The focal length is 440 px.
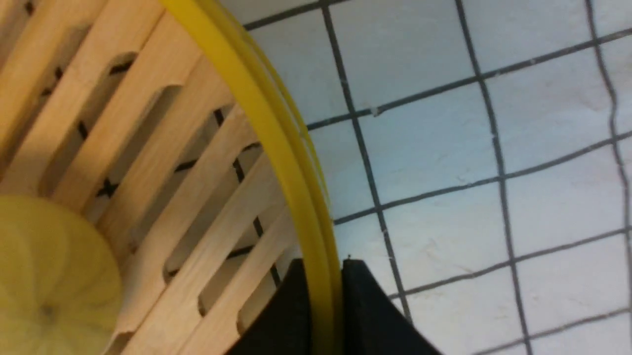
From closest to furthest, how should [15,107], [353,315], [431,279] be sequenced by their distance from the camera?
[353,315]
[15,107]
[431,279]

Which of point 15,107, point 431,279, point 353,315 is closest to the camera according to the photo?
point 353,315

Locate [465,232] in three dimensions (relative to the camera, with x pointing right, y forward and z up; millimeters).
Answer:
(57, 171, -19)

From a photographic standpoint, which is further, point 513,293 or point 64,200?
point 513,293

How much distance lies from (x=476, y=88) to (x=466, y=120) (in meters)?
0.012

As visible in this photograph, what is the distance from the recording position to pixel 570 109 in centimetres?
16.5

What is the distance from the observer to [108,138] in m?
0.136

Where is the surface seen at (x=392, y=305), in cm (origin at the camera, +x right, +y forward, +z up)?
(1.5, 9.1, -2.5)

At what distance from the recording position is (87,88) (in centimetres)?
13.3

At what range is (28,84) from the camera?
134mm

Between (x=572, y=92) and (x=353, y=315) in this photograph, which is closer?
(x=353, y=315)

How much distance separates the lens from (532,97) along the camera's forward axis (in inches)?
6.41

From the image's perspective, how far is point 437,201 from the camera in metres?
0.168

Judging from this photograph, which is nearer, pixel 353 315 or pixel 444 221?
pixel 353 315

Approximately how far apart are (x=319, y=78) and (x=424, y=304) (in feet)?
0.318

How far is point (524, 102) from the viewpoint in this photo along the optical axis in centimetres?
16.3

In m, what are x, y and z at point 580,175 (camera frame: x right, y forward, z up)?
(0.100, 0.171, 0.003)

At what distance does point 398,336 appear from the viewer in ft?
0.261

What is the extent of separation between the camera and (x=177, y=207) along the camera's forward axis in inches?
5.53

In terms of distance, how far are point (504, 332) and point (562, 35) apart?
0.116m

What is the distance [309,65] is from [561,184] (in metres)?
0.105

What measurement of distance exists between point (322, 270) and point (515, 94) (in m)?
0.112

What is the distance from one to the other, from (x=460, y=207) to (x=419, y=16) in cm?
7.1
